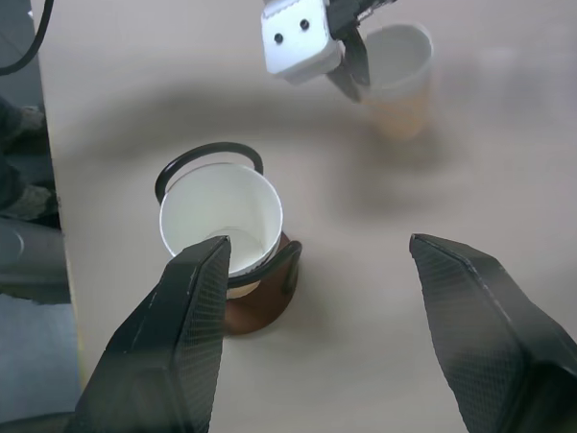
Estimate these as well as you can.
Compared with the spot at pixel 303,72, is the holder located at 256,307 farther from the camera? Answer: yes
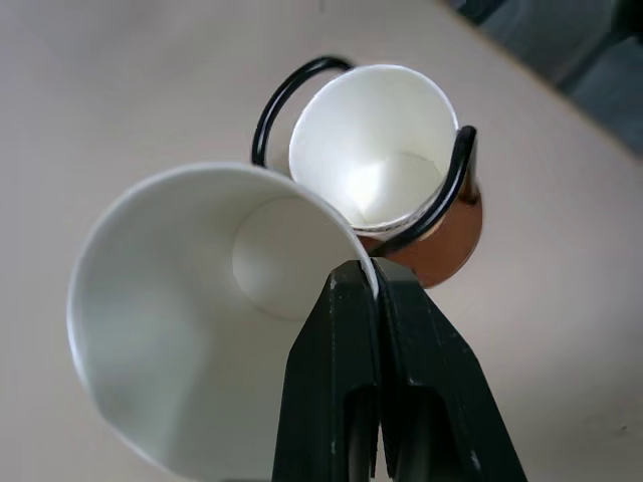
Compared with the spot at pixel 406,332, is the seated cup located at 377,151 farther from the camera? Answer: yes
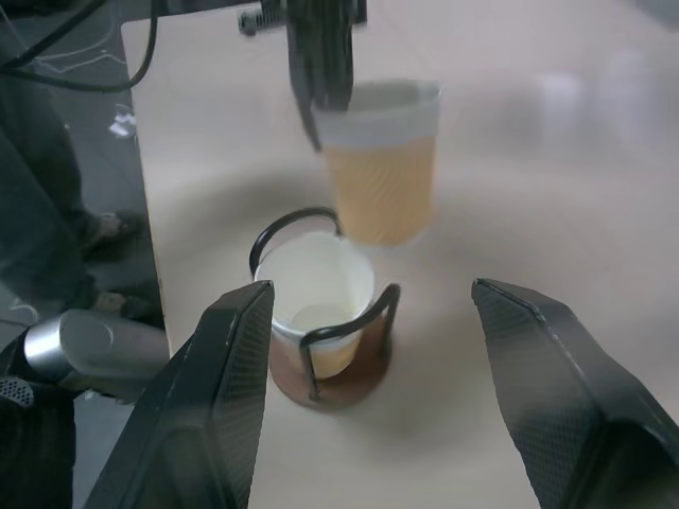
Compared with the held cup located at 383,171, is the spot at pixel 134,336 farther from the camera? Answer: yes
